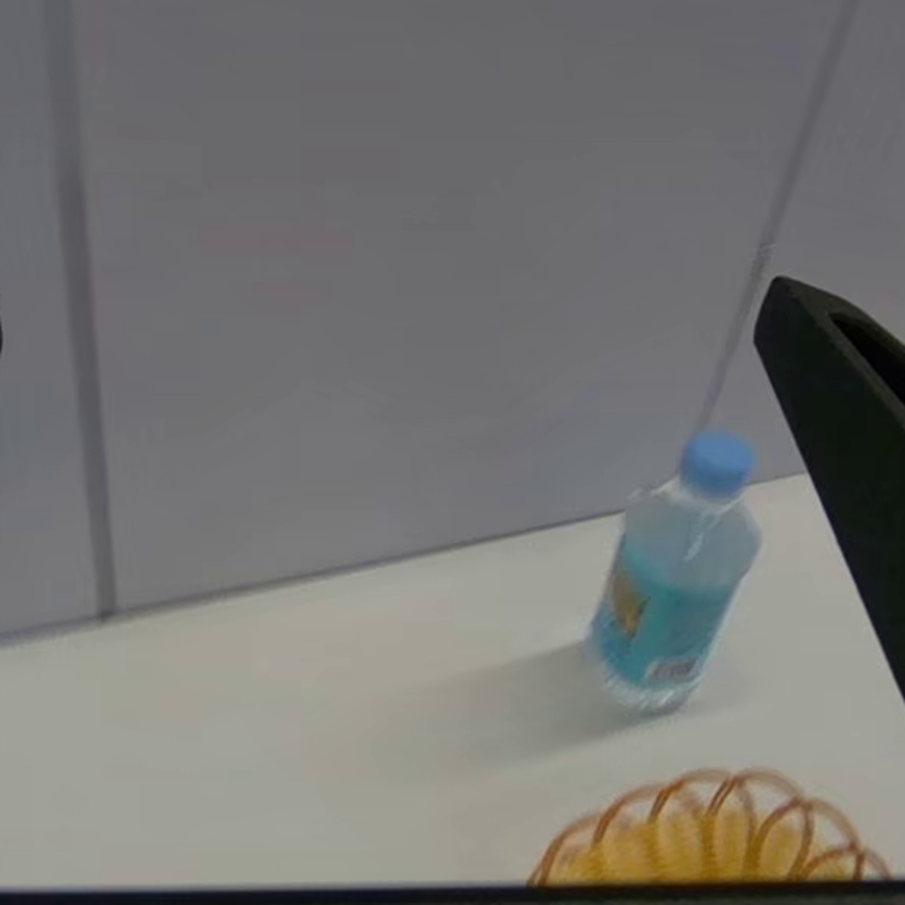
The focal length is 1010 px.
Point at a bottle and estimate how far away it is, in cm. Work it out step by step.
Pixel: (674, 593)
Opposite edges: (619, 542), (734, 594)
Size in pixels = √((734 - 619)² + (594 - 542)²) = 126 px
Physical size ≈ 6.1 cm
Distance = focal length × physical size / size in pixels = 1010 × 6.1 / 126 = 48.9 cm
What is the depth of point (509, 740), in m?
0.56
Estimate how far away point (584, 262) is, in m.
0.56
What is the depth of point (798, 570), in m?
0.68
